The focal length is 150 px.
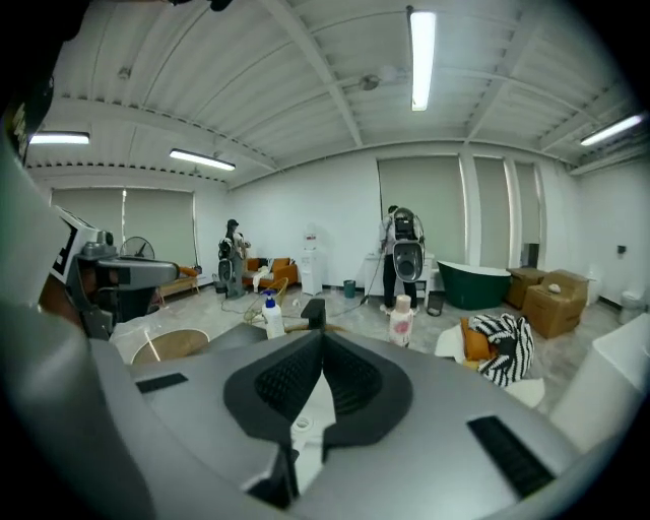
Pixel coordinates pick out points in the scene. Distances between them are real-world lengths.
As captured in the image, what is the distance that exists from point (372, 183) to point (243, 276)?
3.236m

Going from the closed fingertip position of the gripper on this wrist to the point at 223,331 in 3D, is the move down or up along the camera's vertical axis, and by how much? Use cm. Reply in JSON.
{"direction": "down", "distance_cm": 90.7}

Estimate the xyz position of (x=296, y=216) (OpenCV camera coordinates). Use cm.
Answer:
(-64.9, -87.4, 322.8)

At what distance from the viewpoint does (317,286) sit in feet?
9.459

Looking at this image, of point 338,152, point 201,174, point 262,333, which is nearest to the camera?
point 262,333

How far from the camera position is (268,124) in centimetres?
178.5

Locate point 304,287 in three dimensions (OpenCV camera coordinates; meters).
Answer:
(-0.420, 0.594, 2.898)

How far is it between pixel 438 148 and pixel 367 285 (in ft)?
8.950

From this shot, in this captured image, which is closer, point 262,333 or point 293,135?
point 262,333

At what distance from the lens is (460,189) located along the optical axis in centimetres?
203.7

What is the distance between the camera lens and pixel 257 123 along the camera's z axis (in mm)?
1706

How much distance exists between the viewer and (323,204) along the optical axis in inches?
116.52

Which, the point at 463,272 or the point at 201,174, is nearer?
the point at 463,272

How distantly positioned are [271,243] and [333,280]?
1749 mm

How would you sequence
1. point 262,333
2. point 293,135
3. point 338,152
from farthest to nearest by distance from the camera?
1. point 338,152
2. point 293,135
3. point 262,333

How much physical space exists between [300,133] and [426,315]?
336.9cm

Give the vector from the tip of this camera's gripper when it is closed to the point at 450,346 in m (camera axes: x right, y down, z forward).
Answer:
(0.869, 0.570, 0.692)

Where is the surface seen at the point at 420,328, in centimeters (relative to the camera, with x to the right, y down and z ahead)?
(112.1, 84.5, 154.8)

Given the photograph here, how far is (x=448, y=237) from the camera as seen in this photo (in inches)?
88.79

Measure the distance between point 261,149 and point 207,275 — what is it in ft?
11.021

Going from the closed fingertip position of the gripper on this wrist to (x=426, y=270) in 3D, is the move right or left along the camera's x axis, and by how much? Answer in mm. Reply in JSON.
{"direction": "right", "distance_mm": 1430}

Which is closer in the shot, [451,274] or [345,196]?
[451,274]

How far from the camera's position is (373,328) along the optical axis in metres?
1.685

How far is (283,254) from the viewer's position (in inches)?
137.09

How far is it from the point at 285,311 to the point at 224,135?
9.728ft

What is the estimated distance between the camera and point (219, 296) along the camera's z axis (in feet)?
9.238

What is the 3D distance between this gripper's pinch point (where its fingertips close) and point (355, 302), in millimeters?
2483
